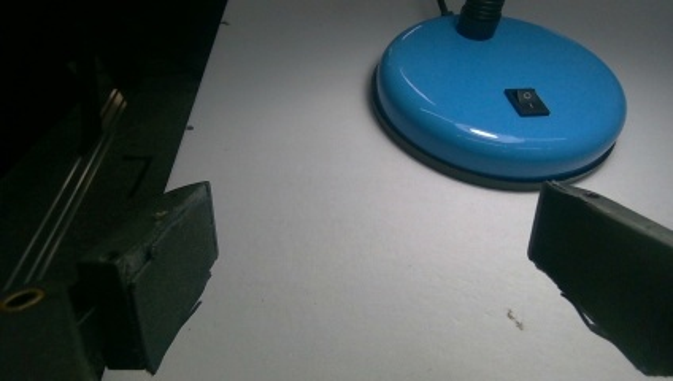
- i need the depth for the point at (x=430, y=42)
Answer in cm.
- Roughly 21.1 cm.
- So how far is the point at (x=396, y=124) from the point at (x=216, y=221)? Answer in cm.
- 10.6 cm or so.
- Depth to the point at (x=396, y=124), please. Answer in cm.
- Maybe 18.8 cm.
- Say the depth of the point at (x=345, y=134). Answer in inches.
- Roughly 7.8 in.
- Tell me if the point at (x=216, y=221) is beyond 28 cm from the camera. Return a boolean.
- False
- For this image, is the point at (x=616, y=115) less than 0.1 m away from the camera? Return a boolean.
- False
